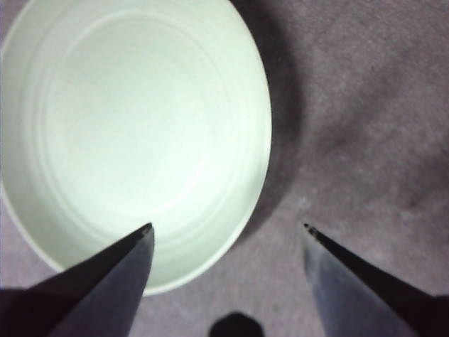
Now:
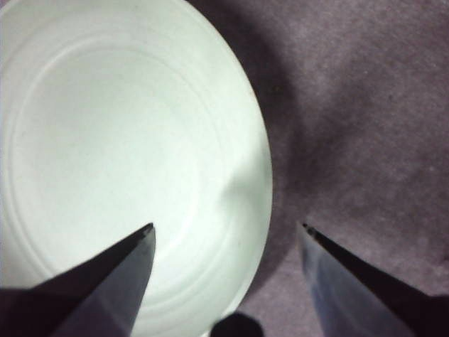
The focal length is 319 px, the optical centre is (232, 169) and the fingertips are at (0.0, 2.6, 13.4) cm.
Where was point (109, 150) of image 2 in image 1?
[132, 109]
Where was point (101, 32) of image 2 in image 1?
[131, 5]
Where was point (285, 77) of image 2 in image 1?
[287, 49]
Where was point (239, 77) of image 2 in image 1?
[249, 45]
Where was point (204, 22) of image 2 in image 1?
out of view
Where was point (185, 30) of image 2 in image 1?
[205, 5]
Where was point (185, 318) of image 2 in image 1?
[193, 251]
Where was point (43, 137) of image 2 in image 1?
[75, 96]
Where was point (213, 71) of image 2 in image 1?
[227, 40]
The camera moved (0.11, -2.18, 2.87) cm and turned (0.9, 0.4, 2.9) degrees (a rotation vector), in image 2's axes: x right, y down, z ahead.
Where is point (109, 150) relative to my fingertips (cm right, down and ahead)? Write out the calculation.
Match in image 1: (132, 109)
Lens distortion: small
Corrected for the turn = (132, 109) rotated by (-0.9, -0.4, -2.9) degrees = (127, 119)
Parallax in y = 119 - 150 = -31 px
Pixels from centre = 119 - 169 = -50 px
Depth = (focal length * move down - pixels from centre * move ahead) / parallax = (319 * (-2.18) - (-50) * 2.87) / (-31) = (-695.42 - (-143.5)) / (-31) = -551.92 / (-31) = 17.8 cm
Right of the camera = (x - centre x) * depth / focal length = (109 - 232) * 17.8 / 319 = -6.9 cm
Down from the camera = (y - centre y) * depth / focal length = (150 - 169) * 17.8 / 319 = -1.1 cm
From the fingertips = (right, down, depth) - fingertips = (-6.9, -1.1, 17.8) - (0.0, 2.6, 13.4) = (-6.9, -3.7, 4.4) cm
Would closing now pinch that exact spot? no
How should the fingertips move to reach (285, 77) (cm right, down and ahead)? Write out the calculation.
Match in image 1: (287, 49)
Lens distortion: small
Corrected for the turn = (287, 49) rotated by (-0.9, -0.4, -2.9) degrees = (278, 52)
Parallax in y = 52 - 77 = -25 px
Pixels from centre = 52 - 169 = -117 px
Depth = (focal length * move down - pixels from centre * move ahead) / parallax = (319 * (-2.18) - (-117) * 2.87) / (-25) = (-695.42 - (-335.79)) / (-25) = -359.63 / (-25) = 14.4 cm
Right of the camera = (x - centre x) * depth / focal length = (285 - 232) * 14.4 / 319 = 2.4 cm
Down from the camera = (y - centre y) * depth / focal length = (77 - 169) * 14.4 / 319 = -4.2 cm
From the fingertips = (right, down, depth) - fingertips = (2.4, -4.2, 14.4) - (0.0, 2.6, 13.4) = (2.4, -6.8, 1.0) cm
Would closing now pinch that exact spot? no
